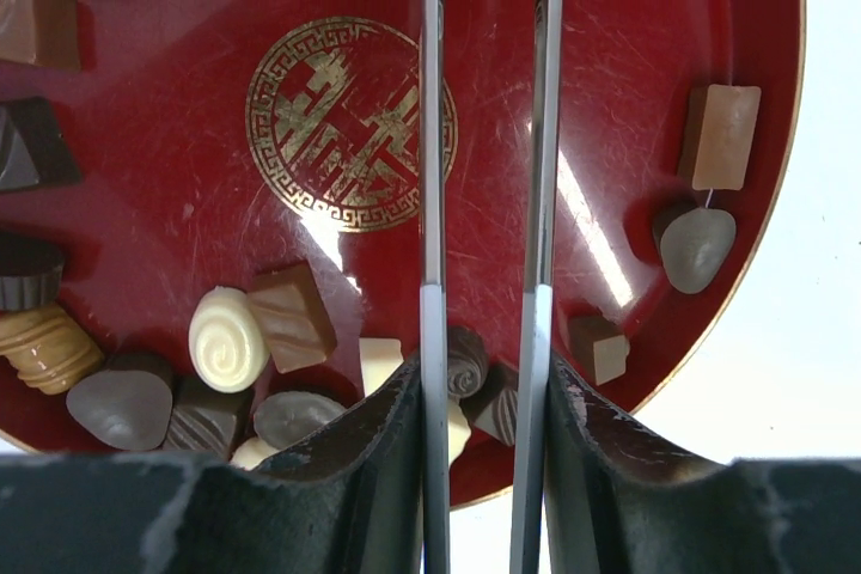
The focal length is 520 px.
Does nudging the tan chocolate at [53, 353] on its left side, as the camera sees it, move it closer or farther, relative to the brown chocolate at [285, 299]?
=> closer
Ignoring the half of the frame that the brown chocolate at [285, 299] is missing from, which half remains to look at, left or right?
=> left
